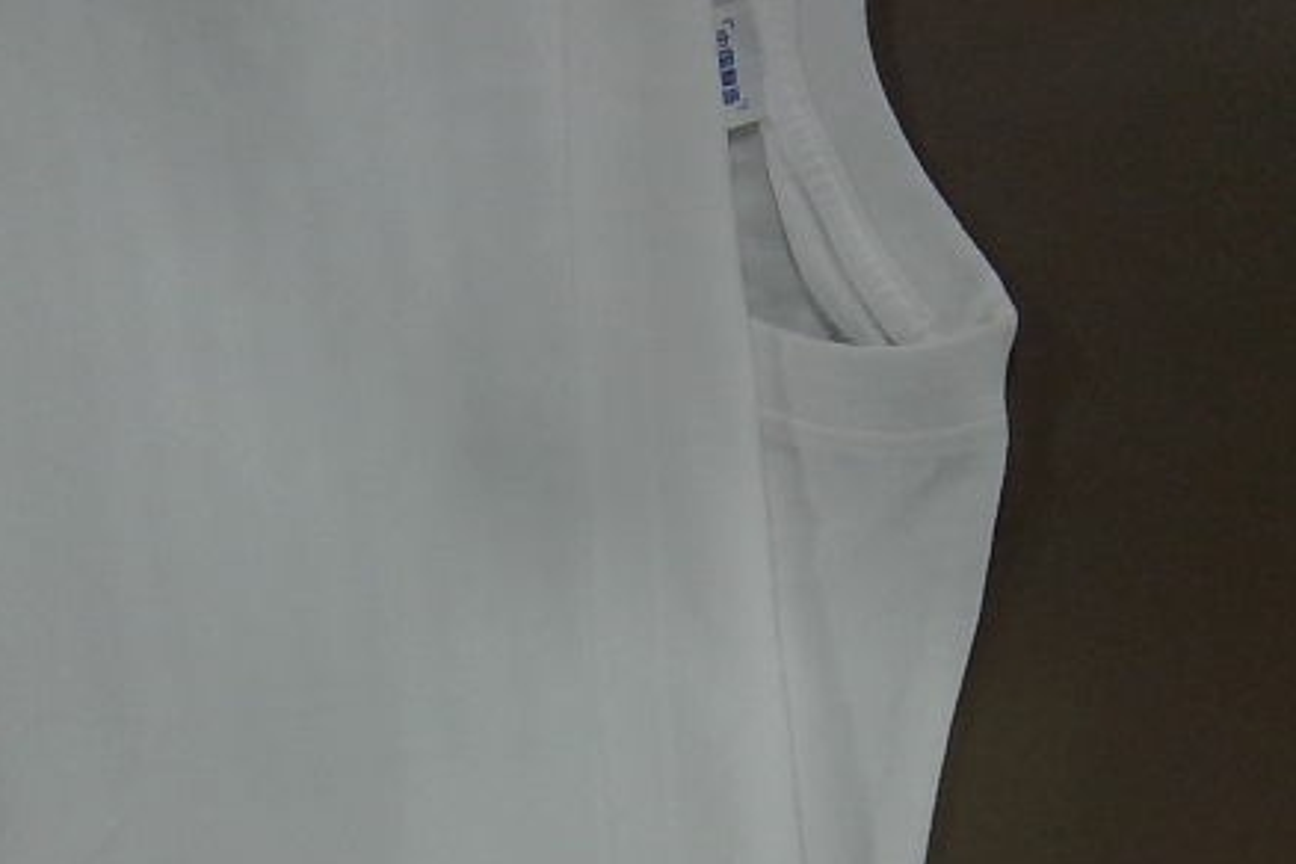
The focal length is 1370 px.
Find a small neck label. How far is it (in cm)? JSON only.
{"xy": [735, 34], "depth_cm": 33.3}
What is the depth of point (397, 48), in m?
0.37
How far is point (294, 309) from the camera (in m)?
0.39
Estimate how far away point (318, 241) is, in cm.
38.6
